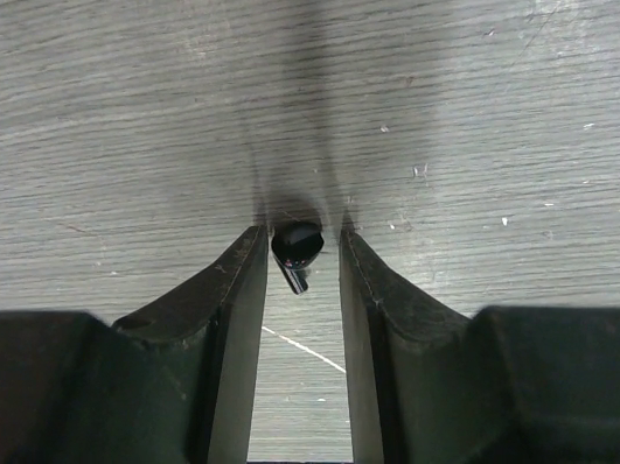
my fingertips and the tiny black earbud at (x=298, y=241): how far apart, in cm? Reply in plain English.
Right now, the tiny black earbud at (x=298, y=241) is 0.3 centimeters from the gripper tips.
